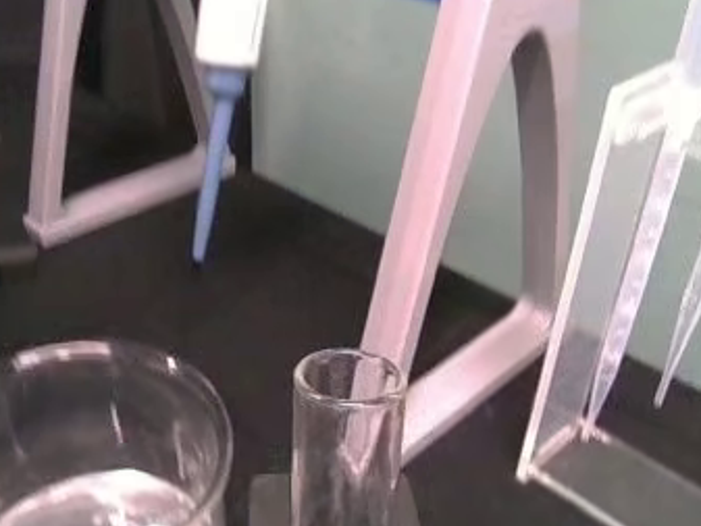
Prompt: Estimate the distance from the camera to the point at <564, 516>. Answer in cm.
Response: 37.3 centimeters.

Prompt: Give the depth of the point at <269, 410> relative to the camera. Answer in cm.
Response: 42.4 centimeters.

Prompt: Which is farther from the spot the photo was taken from, the point at <190, 229> or the point at <211, 5>?
Response: The point at <190, 229>.

